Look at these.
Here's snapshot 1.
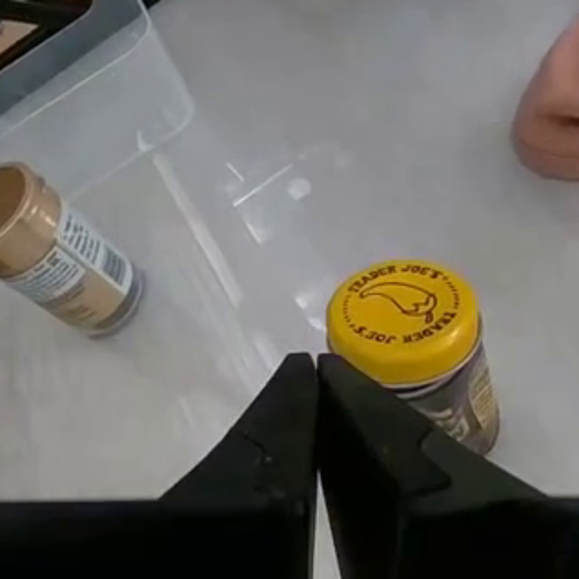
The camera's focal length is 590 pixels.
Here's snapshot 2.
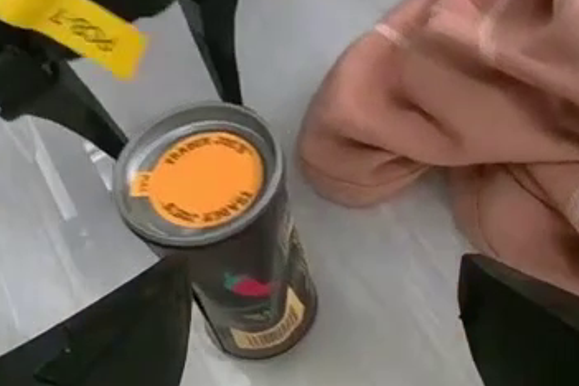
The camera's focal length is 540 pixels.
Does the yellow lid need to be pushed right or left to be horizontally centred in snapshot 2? Right.
